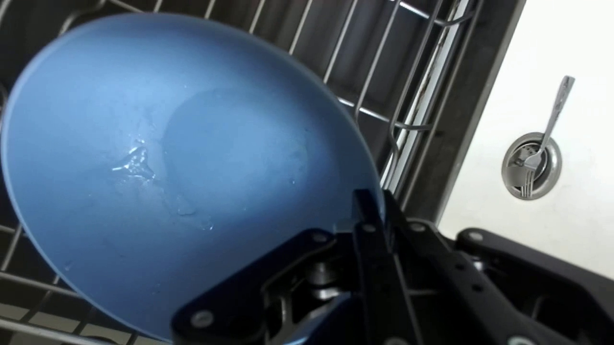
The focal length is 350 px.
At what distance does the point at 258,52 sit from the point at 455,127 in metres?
0.14

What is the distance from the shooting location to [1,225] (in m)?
0.24

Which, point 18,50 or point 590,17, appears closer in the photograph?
point 18,50

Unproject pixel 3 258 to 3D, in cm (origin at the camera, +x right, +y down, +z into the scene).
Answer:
(-20.9, 5.7, 24.0)

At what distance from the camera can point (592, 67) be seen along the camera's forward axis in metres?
0.56

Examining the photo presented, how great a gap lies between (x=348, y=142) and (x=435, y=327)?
8.9cm

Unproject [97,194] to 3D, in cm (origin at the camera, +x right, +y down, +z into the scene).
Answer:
(-10.5, 1.0, 17.5)

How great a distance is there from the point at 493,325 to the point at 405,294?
2.0cm

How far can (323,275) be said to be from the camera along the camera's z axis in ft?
0.40

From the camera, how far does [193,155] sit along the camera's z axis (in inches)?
7.29

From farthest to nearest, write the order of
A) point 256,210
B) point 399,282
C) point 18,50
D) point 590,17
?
point 590,17 → point 18,50 → point 256,210 → point 399,282

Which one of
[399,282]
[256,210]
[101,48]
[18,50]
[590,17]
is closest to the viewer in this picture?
[399,282]

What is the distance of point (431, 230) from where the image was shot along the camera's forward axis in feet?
0.42

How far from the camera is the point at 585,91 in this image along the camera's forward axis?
0.57 meters

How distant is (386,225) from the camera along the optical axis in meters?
0.14

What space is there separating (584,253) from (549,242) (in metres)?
0.07

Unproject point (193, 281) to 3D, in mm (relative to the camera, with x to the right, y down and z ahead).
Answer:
(-63, 58, 191)

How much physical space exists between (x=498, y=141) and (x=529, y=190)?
0.342ft

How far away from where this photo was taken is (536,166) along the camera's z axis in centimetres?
58.3

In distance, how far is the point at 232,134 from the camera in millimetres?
179

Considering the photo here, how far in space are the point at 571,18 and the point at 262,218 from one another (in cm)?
59.5

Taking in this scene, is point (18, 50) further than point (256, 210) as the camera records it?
Yes

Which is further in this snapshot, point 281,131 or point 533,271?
point 281,131
